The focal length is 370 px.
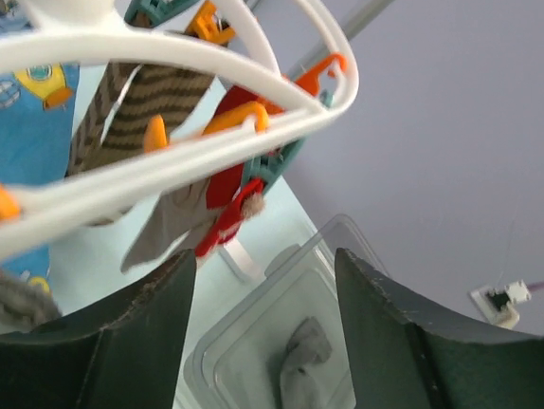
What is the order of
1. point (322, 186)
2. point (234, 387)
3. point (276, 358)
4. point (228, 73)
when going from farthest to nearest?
point (322, 186) > point (276, 358) > point (234, 387) > point (228, 73)

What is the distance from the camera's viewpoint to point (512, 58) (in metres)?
0.516

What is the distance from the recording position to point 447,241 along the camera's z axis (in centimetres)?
66.7

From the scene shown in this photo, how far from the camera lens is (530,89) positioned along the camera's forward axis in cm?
51.9

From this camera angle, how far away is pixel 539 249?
586mm

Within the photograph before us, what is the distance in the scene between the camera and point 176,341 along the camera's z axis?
11.4 centimetres

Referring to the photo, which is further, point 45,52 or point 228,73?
point 228,73

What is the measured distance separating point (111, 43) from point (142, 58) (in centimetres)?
1.2

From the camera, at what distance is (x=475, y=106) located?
0.563 metres

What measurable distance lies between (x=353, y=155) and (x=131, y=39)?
0.623 m

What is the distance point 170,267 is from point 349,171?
2.079 ft

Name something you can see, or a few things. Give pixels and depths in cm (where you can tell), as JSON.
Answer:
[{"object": "ring", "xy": [152, 167]}, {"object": "striped sock", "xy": [142, 115], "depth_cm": 29.2}]

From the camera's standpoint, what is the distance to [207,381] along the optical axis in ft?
1.311

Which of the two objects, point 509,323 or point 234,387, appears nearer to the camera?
point 509,323

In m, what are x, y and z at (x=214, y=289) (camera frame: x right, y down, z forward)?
(-0.086, 0.127, 0.549)

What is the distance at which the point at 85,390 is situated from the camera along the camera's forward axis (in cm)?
5.9

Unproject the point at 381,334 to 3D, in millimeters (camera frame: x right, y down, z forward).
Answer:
(26, 31, 86)

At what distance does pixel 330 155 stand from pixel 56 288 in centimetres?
51.4
